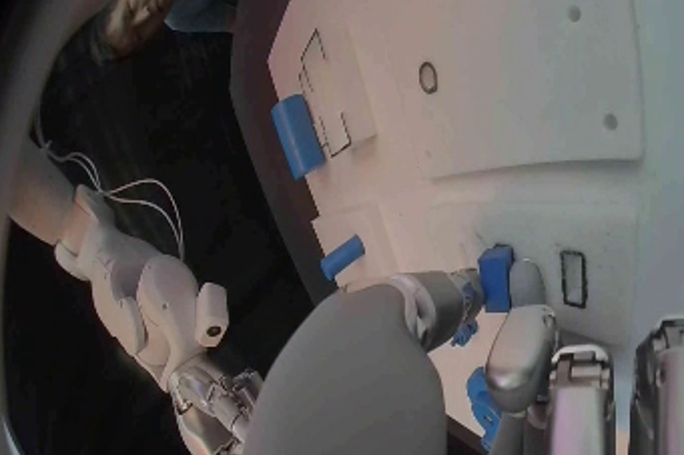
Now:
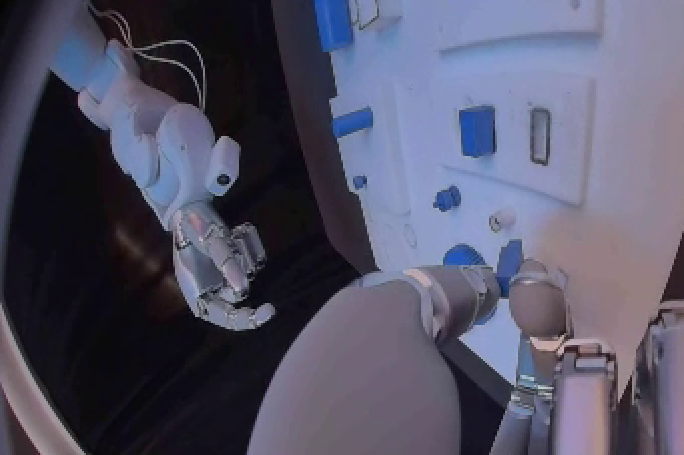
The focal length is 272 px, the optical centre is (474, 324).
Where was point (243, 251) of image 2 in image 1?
[249, 402]
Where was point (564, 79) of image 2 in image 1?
[600, 215]
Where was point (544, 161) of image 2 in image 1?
[581, 304]
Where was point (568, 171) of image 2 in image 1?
[612, 313]
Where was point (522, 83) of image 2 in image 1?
[545, 220]
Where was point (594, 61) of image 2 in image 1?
[634, 187]
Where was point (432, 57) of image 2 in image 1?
[422, 183]
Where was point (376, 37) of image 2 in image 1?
[351, 159]
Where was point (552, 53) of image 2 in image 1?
[578, 178]
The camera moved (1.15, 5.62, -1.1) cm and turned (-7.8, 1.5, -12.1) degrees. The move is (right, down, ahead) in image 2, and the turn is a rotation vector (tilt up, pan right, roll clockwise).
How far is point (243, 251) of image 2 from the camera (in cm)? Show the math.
Same point in image 1: (249, 402)
Lens distortion: too large to triangulate
Estimated depth ≈ 24.9 cm
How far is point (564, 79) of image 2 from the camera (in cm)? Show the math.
Same point in image 1: (600, 215)
Lens distortion: too large to triangulate
Estimated depth ≈ 10.3 cm
